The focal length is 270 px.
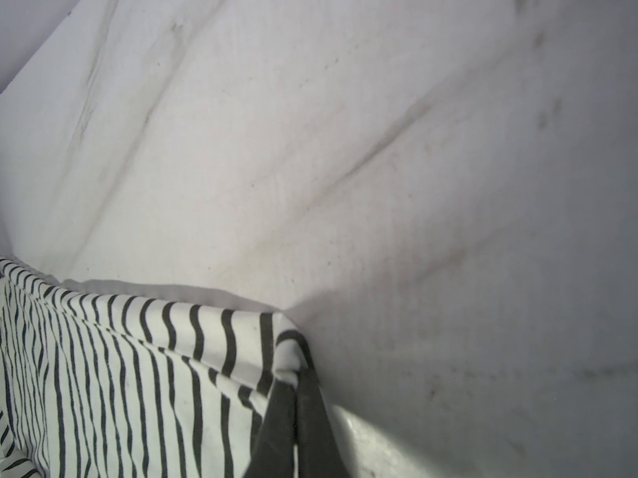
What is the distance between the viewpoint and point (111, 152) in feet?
0.483

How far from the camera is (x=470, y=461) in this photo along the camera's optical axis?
0.081m

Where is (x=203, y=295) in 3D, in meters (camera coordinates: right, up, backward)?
(-0.055, -0.025, -0.124)

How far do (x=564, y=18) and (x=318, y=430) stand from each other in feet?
0.340

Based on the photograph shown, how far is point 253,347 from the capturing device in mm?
106

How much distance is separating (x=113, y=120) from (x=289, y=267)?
0.449ft

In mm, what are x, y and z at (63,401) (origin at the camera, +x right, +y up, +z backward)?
(-224, -133, -218)

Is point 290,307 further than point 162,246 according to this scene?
No

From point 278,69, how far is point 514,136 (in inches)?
2.91

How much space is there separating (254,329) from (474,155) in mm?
91

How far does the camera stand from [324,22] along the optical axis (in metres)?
0.084

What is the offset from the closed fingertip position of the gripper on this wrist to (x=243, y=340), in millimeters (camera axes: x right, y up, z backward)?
(-21, 9, -13)

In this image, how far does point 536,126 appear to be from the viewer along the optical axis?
0.217 ft

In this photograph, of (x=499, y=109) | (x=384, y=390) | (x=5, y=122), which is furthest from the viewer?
(x=5, y=122)

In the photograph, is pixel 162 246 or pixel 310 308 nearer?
pixel 310 308

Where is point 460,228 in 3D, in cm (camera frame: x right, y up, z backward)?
(3.7, 0.3, -7.5)

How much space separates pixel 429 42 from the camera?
0.073 m

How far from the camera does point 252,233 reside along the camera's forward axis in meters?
0.107

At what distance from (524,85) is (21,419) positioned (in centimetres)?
50.7

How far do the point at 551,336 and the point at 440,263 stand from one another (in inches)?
1.08

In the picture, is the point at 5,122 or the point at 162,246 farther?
the point at 5,122

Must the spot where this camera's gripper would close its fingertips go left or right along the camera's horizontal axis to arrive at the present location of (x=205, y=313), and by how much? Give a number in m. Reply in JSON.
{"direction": "left", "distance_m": 0.040}

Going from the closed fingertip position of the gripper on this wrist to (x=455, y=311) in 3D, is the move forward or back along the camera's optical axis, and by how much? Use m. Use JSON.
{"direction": "back", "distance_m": 0.017}

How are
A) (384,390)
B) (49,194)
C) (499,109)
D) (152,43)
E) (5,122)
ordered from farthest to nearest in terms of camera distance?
(5,122)
(49,194)
(152,43)
(384,390)
(499,109)

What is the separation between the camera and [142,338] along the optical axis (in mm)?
142

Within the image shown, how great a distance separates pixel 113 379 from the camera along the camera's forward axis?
0.169 metres

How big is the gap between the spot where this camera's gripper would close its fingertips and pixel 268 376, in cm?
1.3
